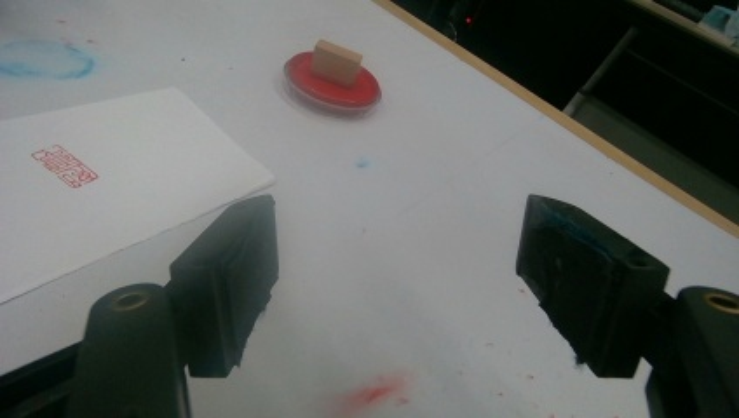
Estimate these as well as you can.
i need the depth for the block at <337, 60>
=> 0.283 metres
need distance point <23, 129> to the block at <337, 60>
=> 0.191 metres
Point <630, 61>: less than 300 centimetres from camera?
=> Yes
